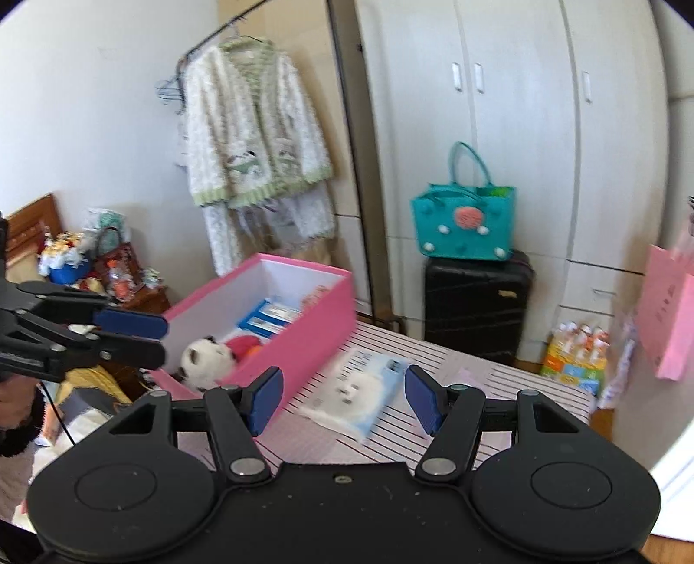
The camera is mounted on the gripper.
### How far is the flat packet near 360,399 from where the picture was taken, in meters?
Roughly 0.387m from the viewpoint.

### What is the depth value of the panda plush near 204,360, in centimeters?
Around 41.5cm.

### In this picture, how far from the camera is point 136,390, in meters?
The depth is 1.115m.

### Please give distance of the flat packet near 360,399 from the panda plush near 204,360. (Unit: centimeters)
roughly 21.8cm

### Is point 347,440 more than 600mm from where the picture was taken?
No

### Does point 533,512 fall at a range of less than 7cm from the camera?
Yes

